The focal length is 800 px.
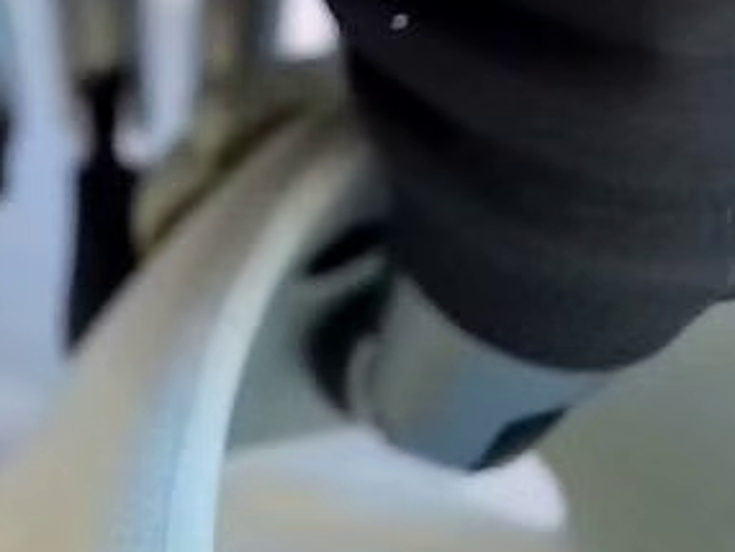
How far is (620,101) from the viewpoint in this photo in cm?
6.8

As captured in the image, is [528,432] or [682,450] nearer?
[528,432]

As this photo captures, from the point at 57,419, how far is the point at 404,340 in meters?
0.043

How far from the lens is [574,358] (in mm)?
93

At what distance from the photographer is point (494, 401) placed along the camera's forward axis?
4.07 inches

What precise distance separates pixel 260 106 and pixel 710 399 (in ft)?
0.339

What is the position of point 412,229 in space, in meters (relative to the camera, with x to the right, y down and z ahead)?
(0.004, -0.005, 0.086)

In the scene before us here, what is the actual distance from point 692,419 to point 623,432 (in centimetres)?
1.3

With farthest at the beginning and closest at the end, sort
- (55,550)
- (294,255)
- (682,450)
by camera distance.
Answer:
(682,450)
(294,255)
(55,550)

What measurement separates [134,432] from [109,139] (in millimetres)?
69

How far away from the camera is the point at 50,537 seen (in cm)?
6.6

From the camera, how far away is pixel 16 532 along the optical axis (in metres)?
0.070

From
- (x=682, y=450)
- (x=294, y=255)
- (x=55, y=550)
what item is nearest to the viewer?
(x=55, y=550)

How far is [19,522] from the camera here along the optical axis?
71 millimetres

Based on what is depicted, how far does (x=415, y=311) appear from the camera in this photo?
0.320ft

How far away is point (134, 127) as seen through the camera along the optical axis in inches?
4.91

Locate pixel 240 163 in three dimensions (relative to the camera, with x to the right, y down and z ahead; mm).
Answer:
(-17, -16, 109)

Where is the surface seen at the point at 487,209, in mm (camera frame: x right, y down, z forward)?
(11, -6, 78)

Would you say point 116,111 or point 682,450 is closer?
point 116,111

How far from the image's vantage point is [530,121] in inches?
2.76

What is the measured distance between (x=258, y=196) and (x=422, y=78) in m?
0.032

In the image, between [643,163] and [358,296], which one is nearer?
[643,163]
